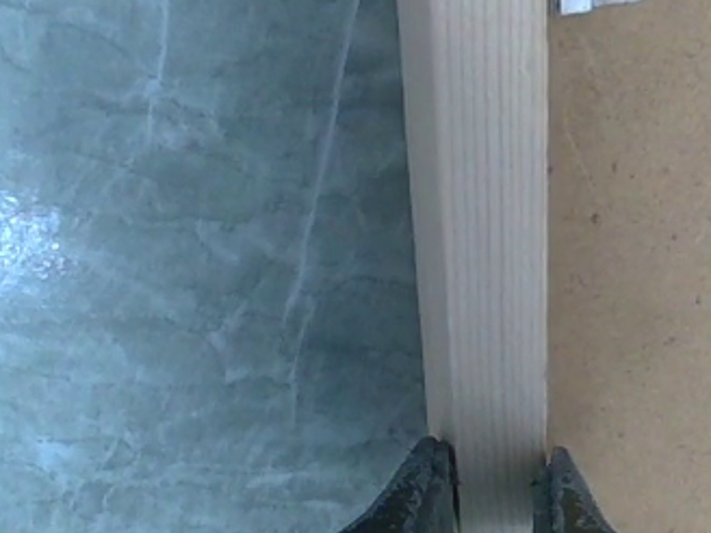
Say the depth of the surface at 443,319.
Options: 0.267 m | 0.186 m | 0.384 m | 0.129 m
0.129 m
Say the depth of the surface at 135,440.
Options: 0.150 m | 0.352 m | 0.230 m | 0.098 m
0.150 m
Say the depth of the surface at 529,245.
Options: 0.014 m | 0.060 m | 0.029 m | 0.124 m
0.124 m
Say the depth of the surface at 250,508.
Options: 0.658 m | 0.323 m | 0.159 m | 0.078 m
0.159 m
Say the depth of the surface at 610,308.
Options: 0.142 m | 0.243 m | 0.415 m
0.142 m
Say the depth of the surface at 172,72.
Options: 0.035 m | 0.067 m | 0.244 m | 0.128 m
0.128 m
